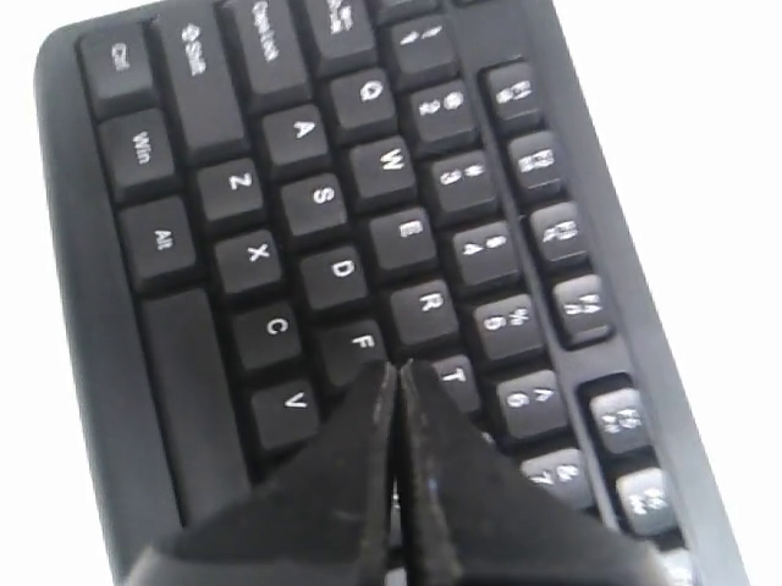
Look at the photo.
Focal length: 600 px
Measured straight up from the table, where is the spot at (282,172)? 0.7 inches
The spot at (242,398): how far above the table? 0.7 inches
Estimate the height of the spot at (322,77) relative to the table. 0.7 inches
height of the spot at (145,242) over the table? 0.7 inches
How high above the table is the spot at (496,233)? 0.8 inches
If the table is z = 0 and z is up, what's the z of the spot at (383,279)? 0.7 inches
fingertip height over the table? 1.7 inches
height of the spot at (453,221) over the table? 0.7 inches
